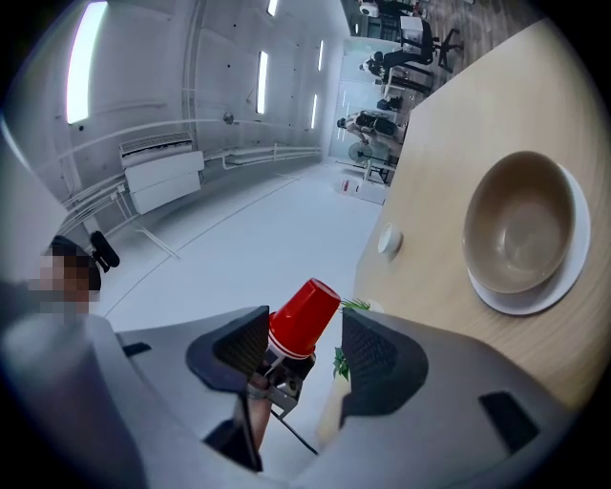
Which is farther out, the spot at (281, 147) or the spot at (251, 297)?
the spot at (281, 147)
Report the depth difference of the spot at (256, 129) with respect to the spot at (325, 193).
around 0.54 m
Could you check which is nearer to the camera, the spot at (216, 196) or the spot at (222, 175)?
the spot at (216, 196)
Compute the norm of the vector from the spot at (325, 193) to the spot at (256, 129).
around 2.56 m
